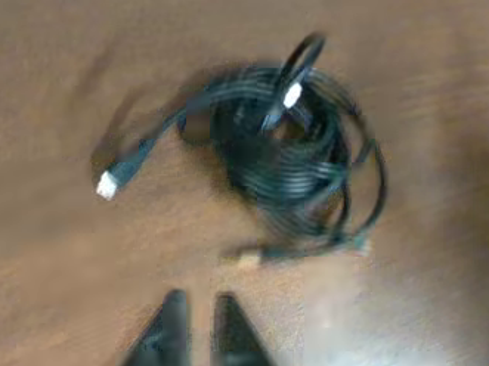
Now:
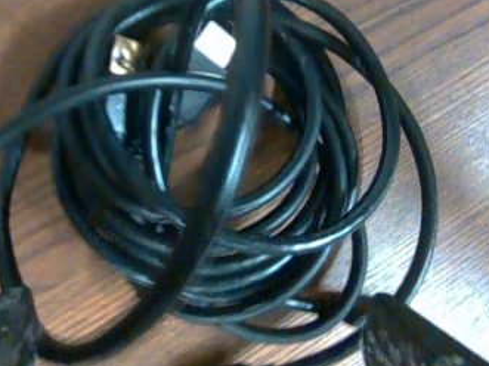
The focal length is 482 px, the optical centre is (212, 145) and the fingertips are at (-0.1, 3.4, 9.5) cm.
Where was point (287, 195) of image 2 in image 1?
[319, 150]
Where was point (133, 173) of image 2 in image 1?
[248, 127]
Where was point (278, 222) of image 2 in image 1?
[313, 158]
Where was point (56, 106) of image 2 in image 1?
[221, 92]
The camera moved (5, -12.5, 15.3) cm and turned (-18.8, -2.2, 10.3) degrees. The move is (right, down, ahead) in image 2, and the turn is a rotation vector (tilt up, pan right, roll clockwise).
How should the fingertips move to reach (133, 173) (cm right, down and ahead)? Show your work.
Match in image 1: (248, 127)
Lens distortion: small
Without the rotation = (248, 127) rotated by (18.8, 2.2, -10.3) degrees = (251, -48)
Disparity in y = -48 − 173 = -221 px
Pixels from centre = -48 − 145 = -193 px
Depth = (focal length × move down − pixels from centre × move ahead) ÷ disparity = (482 × (-12.5) − (-193) × 15.3) ÷ (-221) = (-6025 − (-2952.9)) ÷ (-221) = -3072.1 ÷ (-221) = 13.9 cm
Right of the camera = (x − centre x) × depth ÷ focal length = (133 − 212) × 13.9 ÷ 482 = -2.3 cm
Down from the camera = (y − centre y) × depth ÷ focal length = (173 − 145) × 13.9 ÷ 482 = 0.8 cm
From the fingertips = (right, down, depth) − fingertips = (-2.3, 0.8, 13.9) − (-0.1, 3.4, 9.5) = (-2.2, -2.6, 4.4) cm
Between the fingers? no
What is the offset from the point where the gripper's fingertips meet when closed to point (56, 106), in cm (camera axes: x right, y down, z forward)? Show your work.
Match in image 1: (221, 92)
Lens distortion: small
Without the rotation = (221, 92) rotated by (18.8, 2.2, -10.3) degrees = (216, -82)
Disparity in y = -82 − 106 = -188 px
Pixels from centre = -82 − 145 = -227 px
Depth = (focal length × move down − pixels from centre × move ahead) ÷ disparity = (482 × (-12.5) − (-227) × 15.3) ÷ (-188) = (-6025 − (-3473.1)) ÷ (-188) = -2551.9 ÷ (-188) = 13.6 cm
Right of the camera = (x − centre x) × depth ÷ focal length = (56 − 212) × 13.6 ÷ 482 = -4.4 cm
Down from the camera = (y − centre y) × depth ÷ focal length = (106 − 145) × 13.6 ÷ 482 = -1.1 cm
From the fingertips = (right, down, depth) − fingertips = (-4.4, -1.1, 13.6) − (-0.1, 3.4, 9.5) = (-4.3, -4.5, 4.1) cm
Between the fingers? no
